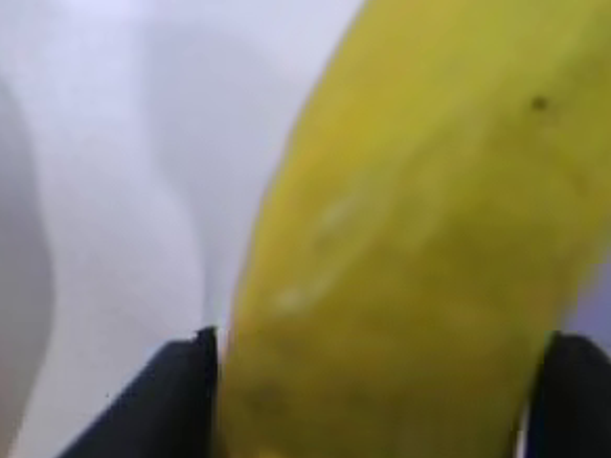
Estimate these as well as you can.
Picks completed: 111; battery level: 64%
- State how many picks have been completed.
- 111 picks
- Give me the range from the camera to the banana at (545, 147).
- 84 mm
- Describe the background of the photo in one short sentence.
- The background is a blurry, pale whitish-grey surface with soft shadows.
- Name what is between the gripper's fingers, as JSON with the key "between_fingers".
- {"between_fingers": "banana"}
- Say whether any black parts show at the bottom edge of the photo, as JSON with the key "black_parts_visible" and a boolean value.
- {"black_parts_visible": true}
